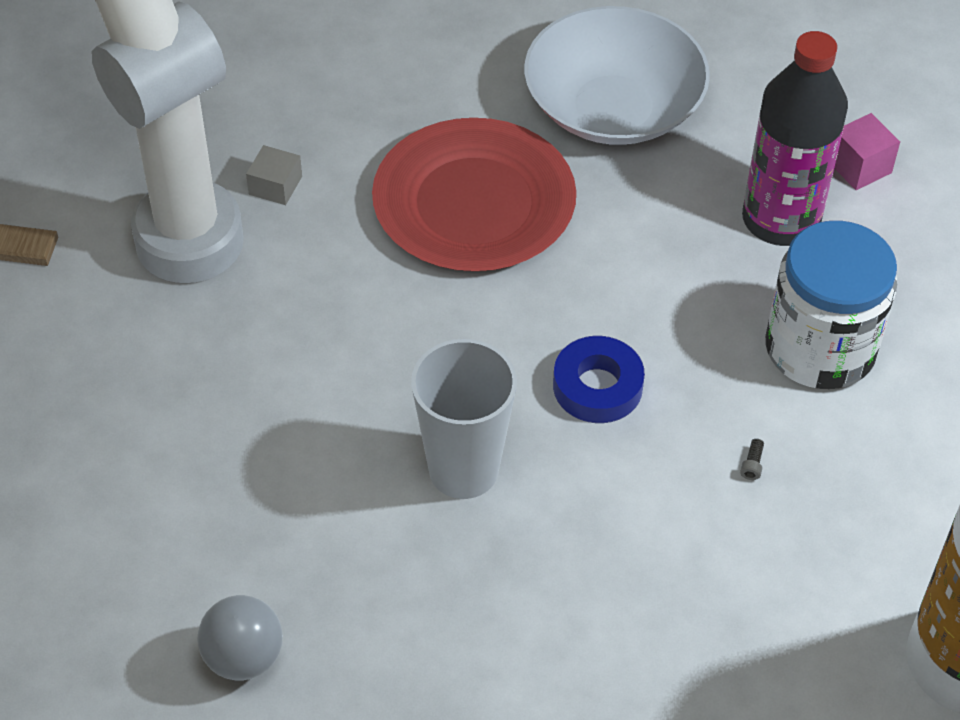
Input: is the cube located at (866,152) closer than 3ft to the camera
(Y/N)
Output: N
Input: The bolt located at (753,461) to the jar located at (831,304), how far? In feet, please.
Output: A straight line from the bolt located at (753,461) to the jar located at (831,304) would be 0.4ft long.
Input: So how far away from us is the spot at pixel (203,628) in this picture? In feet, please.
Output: The spot at pixel (203,628) has a depth from the camera of 4.2ft.
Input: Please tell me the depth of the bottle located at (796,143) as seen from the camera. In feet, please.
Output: The distance from the camera to the bottle located at (796,143) is 4.7ft.
